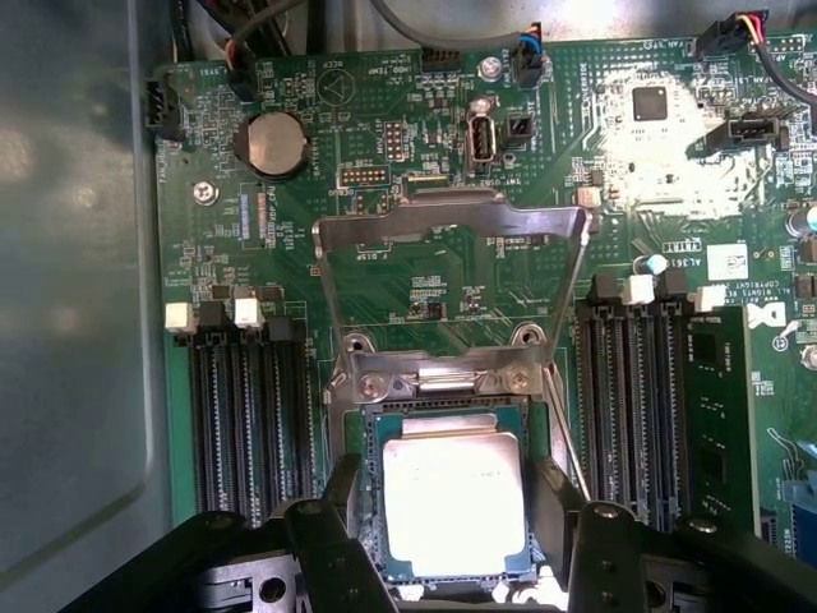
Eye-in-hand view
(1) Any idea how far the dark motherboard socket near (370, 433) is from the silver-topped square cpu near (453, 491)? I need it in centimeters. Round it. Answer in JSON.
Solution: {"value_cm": 3}
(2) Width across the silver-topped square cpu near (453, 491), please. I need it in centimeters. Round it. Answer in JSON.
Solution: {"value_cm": 4}
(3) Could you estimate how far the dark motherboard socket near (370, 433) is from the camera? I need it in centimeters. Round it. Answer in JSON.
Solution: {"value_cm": 16}
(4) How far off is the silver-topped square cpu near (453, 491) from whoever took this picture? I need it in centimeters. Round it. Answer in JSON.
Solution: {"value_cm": 16}
